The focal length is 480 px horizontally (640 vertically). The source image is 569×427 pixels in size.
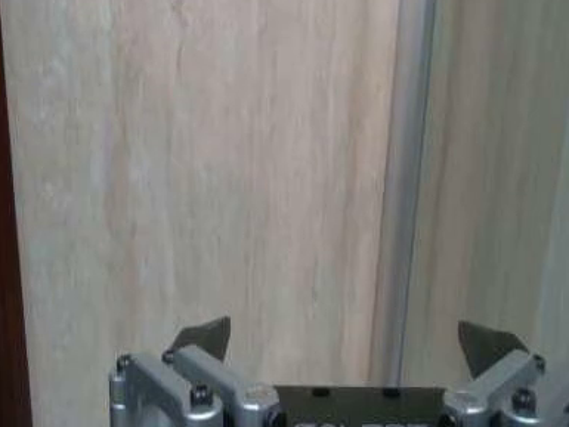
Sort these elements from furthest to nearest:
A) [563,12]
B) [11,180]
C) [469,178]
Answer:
[469,178], [563,12], [11,180]

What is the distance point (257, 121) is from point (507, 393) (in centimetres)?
40.1

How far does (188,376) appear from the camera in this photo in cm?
15.4

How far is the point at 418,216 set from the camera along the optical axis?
0.668 m

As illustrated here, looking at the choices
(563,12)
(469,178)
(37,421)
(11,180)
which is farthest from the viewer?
(469,178)

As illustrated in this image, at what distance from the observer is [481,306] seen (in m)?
0.620

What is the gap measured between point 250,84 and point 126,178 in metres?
0.143

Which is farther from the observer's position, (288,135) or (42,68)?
(288,135)

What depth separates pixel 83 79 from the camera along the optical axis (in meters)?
0.386

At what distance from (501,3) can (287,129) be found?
289 mm

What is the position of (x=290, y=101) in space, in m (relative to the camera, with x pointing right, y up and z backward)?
(0.008, 0.094, -0.532)

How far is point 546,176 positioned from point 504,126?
0.219 feet

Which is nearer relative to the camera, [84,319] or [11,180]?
[11,180]

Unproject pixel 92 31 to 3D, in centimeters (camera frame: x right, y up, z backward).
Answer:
(-15.1, 10.8, -38.2)

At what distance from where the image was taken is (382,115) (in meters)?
0.644

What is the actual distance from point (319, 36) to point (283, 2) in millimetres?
63

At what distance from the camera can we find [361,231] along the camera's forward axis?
0.662 meters

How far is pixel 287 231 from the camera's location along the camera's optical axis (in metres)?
0.569

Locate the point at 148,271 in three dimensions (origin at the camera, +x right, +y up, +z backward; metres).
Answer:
(-0.126, -0.040, -0.460)

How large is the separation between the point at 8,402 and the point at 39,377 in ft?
0.096

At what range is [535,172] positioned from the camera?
551 mm

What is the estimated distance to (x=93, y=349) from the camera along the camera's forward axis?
44.1 centimetres

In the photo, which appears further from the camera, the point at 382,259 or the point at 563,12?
the point at 382,259
